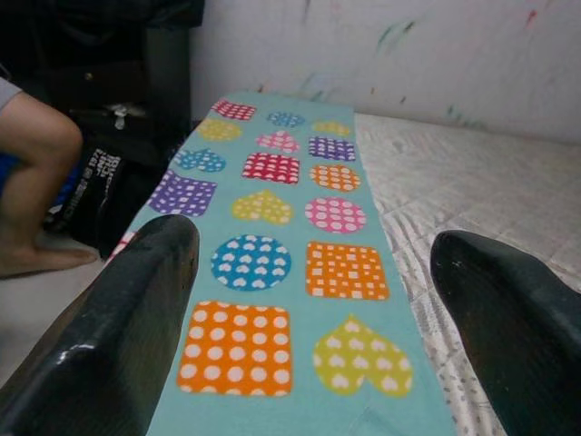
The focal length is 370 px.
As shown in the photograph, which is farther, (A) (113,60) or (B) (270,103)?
(B) (270,103)

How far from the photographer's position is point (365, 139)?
115.2 centimetres

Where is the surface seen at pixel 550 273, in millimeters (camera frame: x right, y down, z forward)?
(48, 10, 69)

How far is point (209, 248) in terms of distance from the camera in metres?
0.625

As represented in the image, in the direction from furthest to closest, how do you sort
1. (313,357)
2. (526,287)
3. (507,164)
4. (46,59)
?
(507,164) → (46,59) → (313,357) → (526,287)

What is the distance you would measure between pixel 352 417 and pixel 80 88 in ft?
3.475

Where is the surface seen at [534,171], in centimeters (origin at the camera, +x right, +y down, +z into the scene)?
(73.2, -14.5, 112.7)

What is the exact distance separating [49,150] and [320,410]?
783 millimetres

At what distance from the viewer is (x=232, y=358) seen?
1.494 feet

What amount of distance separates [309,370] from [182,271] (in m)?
0.408

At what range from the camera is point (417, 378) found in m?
0.465

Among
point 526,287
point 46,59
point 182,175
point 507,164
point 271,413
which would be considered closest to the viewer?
point 526,287

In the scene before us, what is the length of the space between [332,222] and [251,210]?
0.537 ft

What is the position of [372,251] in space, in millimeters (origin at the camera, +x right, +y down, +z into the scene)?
(143, 60, 679)

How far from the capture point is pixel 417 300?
0.587 m

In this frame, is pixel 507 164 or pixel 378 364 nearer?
pixel 378 364

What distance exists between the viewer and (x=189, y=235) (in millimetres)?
95

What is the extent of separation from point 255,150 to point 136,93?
0.394 metres

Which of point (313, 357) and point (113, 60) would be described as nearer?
point (313, 357)

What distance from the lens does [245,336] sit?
0.486 metres

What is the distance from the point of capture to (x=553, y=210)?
91.4cm

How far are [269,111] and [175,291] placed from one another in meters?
1.187

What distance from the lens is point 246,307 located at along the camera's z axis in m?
0.529
